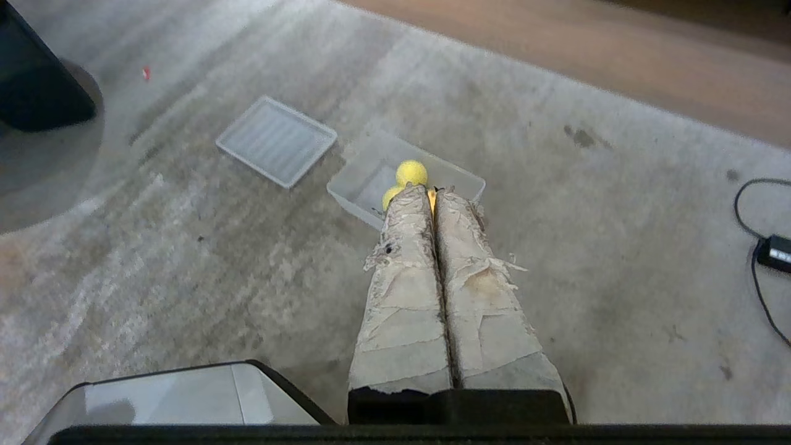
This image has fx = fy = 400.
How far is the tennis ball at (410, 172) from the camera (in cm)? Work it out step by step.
True span ≈ 6.2 cm
Endpoints: (396, 173), (426, 171)
Apparent span = sqrt((426 - 396)^2 + (173 - 171)^2) = 30 px
Distance = focal length * true span / apparent span = 400 * 6.2 / 30 = 82.7 cm
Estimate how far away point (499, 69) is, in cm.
99.9
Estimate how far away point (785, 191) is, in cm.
75.2
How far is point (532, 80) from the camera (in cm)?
96.7
